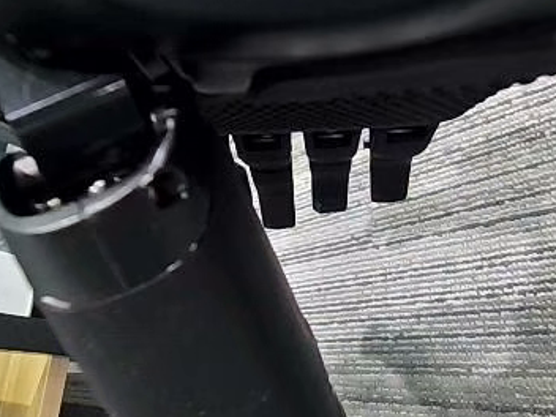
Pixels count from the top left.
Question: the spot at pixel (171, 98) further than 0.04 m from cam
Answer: Yes.

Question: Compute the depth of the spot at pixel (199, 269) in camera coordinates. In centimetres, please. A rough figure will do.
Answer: 7 cm from the camera.

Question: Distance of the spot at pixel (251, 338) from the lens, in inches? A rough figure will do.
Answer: It's 3 in away.

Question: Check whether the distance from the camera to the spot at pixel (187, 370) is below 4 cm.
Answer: No.

